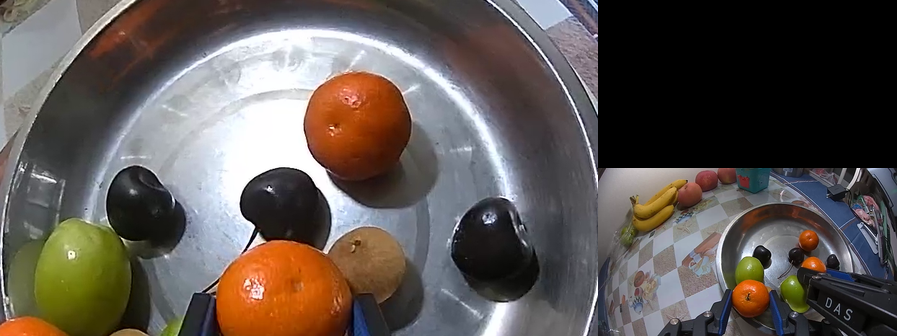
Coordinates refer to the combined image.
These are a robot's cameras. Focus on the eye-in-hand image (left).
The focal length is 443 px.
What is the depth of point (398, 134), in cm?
13.7
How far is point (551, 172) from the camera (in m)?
0.128
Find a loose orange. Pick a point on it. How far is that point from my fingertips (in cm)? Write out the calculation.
Where the fingertips would meet: pixel (282, 314), depth ~ 12.9 cm
Loose orange: pixel (357, 127), depth ~ 13.5 cm
Ahead = object depth - fingertip depth = 13.5 - 12.9 = 0.6 cm
Right of the fingertips ~ 2.3 cm
Down from the fingertips ~ -5.7 cm
Total distance = sqrt(ahead**2 + right**2 + down**2) = sqrt(0.6**2 + 2.3**2 + (-5.7)**2) = 6.2 cm
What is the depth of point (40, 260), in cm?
15.2
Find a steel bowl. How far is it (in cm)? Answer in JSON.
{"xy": [556, 102], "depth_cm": 12.2}
